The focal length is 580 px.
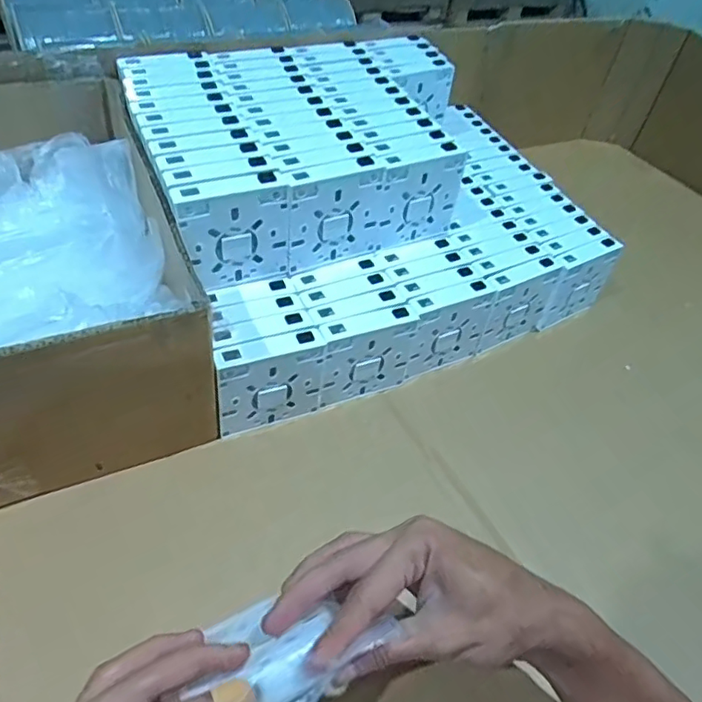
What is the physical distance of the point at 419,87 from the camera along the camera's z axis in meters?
0.624

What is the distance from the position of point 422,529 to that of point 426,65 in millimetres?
509

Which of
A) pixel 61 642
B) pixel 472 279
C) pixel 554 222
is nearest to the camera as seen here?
pixel 61 642

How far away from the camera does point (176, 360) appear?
41.3 centimetres

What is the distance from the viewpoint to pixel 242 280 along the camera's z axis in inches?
19.18

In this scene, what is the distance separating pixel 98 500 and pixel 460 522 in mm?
278

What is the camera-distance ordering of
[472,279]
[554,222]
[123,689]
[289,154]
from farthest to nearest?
[554,222]
[472,279]
[289,154]
[123,689]

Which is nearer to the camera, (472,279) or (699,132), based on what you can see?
(472,279)

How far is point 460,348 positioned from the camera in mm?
562

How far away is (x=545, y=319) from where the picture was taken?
611mm

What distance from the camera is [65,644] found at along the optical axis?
0.383 meters

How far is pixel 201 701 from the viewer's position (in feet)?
0.886

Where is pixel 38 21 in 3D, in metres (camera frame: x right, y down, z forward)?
(-1.071, -1.130, 2.016)

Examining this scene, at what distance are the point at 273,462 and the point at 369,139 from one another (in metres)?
0.286

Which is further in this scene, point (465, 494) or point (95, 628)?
point (465, 494)

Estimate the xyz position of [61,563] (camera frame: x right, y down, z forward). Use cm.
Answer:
(-20.1, 14.8, 41.0)

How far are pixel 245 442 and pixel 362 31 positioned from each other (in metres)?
2.448

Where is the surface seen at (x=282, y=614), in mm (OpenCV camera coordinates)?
(-38, 145, 322)

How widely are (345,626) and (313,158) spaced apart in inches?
13.47

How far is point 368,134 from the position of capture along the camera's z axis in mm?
511

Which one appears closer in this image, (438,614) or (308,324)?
(438,614)

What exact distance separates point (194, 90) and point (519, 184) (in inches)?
14.00

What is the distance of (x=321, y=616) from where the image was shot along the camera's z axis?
33.0 centimetres
